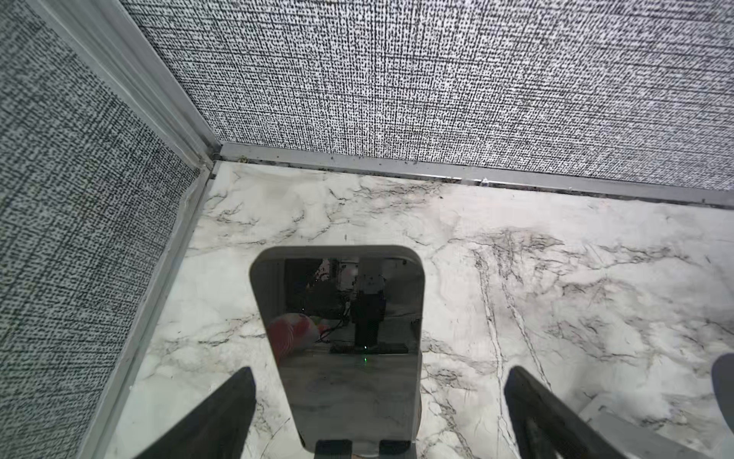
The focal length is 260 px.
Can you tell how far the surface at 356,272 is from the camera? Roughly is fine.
100mm.
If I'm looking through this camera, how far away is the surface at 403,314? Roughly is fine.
111mm.
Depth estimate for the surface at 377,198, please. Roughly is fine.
320mm.
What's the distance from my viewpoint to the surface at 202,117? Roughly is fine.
342mm.
